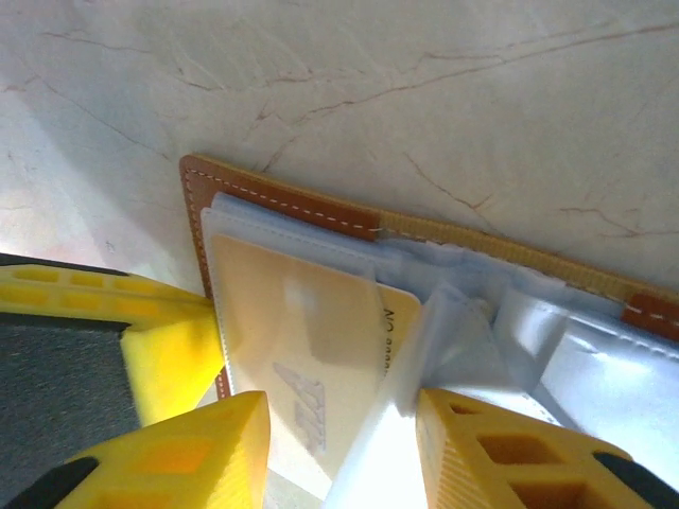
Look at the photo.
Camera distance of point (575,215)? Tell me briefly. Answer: From the lens, point (575,215) is about 6.7 centimeters away.
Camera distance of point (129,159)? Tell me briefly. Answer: From the lens, point (129,159) is about 12.5 centimeters away.
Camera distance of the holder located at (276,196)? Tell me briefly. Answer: From the lens, the holder located at (276,196) is about 9.2 centimeters away.
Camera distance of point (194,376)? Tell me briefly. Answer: From the lens, point (194,376) is about 11.3 centimeters away.
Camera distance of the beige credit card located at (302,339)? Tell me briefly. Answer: From the lens, the beige credit card located at (302,339) is about 10.2 centimeters away.
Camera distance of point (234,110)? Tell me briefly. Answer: From the lens, point (234,110) is about 9.5 centimeters away.
